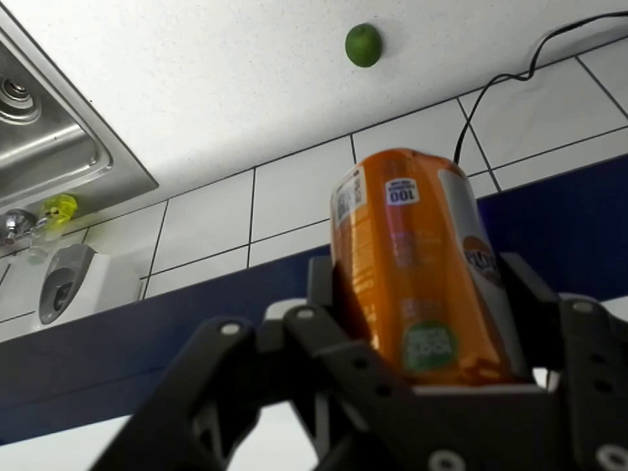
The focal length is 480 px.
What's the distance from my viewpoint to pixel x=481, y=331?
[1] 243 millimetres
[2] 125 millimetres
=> [2]
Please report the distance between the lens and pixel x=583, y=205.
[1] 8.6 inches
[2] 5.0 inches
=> [1]
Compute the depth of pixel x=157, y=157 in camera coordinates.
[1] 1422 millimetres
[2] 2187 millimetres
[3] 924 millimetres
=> [3]
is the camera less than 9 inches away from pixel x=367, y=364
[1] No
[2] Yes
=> [2]
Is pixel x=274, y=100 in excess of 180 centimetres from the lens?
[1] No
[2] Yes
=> [1]
